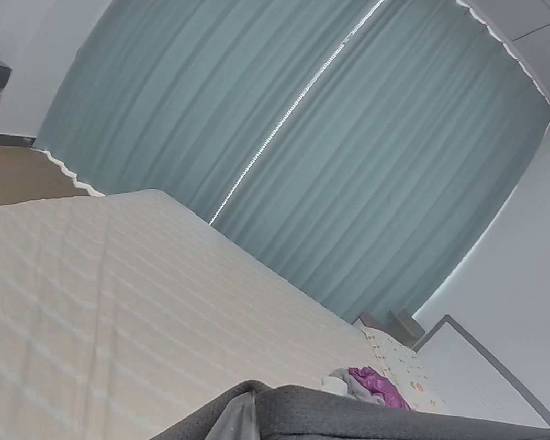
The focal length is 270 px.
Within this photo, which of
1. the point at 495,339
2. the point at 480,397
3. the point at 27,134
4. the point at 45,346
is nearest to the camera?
the point at 45,346

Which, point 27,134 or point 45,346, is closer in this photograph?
point 45,346

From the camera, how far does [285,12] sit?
162.0 centimetres

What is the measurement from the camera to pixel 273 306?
109.5cm

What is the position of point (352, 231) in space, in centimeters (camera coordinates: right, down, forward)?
(53.2, 7.2, 183.6)

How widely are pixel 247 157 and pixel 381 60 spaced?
111.8 centimetres

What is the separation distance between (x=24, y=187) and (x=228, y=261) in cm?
138.7

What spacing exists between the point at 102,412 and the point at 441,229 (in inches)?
85.09

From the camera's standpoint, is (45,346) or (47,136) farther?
(47,136)

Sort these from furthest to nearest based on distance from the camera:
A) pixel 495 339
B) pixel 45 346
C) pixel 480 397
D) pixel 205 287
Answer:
1. pixel 495 339
2. pixel 480 397
3. pixel 205 287
4. pixel 45 346

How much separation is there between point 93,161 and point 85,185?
204mm

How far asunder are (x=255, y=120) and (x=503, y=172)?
1.910 metres

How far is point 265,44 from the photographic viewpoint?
1654mm

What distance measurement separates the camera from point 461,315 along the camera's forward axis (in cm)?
152.4

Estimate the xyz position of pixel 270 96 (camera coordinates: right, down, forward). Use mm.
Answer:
(-23, -800, 1705)

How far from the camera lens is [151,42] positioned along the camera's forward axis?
1.647m

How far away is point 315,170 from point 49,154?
2062mm

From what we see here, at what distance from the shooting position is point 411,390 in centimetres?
101.7

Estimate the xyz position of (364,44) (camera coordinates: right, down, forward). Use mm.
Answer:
(597, -1194, 1646)

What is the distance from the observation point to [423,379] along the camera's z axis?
118.8 cm

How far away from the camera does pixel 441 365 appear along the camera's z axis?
1.352 metres

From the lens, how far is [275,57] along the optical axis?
1.666 meters

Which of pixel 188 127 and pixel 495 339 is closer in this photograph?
pixel 495 339
